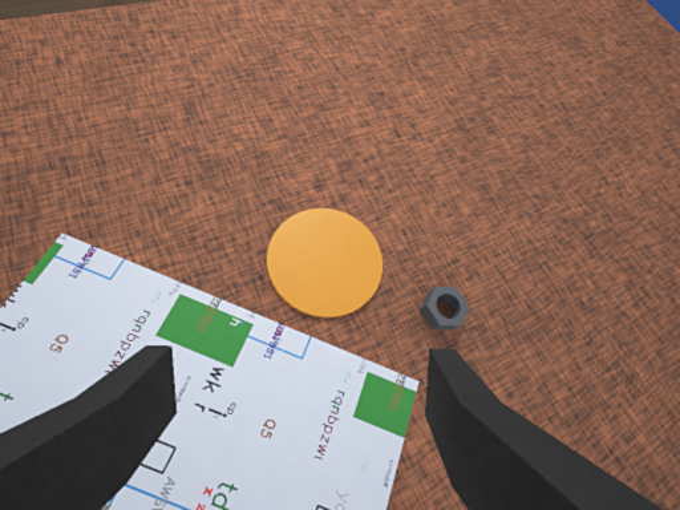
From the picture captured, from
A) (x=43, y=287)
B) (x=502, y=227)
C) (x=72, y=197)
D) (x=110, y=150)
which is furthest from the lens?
(x=502, y=227)

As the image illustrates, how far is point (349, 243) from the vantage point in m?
0.316

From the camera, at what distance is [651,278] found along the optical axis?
367mm

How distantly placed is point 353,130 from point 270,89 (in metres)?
0.095

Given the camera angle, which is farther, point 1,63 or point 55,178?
point 1,63

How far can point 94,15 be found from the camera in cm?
36.7

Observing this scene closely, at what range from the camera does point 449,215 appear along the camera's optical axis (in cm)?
35.2

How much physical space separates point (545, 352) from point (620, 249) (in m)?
0.156

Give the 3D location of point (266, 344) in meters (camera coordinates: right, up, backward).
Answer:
(-0.055, -0.067, -0.275)

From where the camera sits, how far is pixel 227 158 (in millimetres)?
331

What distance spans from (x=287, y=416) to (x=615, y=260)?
350 millimetres

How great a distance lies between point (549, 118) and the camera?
0.432 metres

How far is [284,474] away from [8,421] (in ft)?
0.579

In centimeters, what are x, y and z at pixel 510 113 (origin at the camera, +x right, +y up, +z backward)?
(19.8, 16.4, -42.3)

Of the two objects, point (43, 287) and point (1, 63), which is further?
point (1, 63)

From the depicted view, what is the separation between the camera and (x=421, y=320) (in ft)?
1.001

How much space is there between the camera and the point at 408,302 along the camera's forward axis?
309 millimetres
